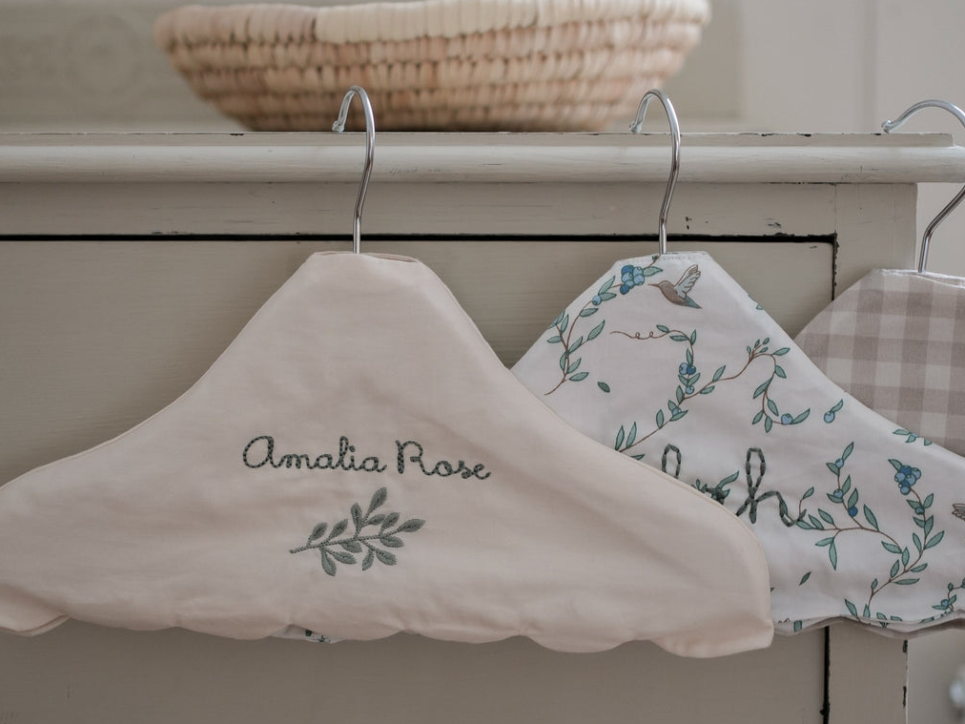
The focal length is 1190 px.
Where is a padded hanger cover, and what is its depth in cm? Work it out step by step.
Location: (366, 499)
Opposite edges: (6, 487), (755, 539)
Size in the image = √((755 - 6)² + (539 - 487)²) = 751 px
Real size ≈ 29.0 cm
Distance = focal length · real size / size in the image = 1190 · 29.0 / 751 = 46.0 cm
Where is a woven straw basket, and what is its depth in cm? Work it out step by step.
Location: (441, 58)
Opposite edges: (175, 67), (698, 40)
Size in the image = √((698 - 175)² + (67 - 40)²) = 524 px
Real size ≈ 23.1 cm
Distance = focal length · real size / size in the image = 1190 · 23.1 / 524 = 52.5 cm
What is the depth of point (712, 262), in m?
0.472
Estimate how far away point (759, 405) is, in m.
0.466
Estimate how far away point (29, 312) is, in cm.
48.5
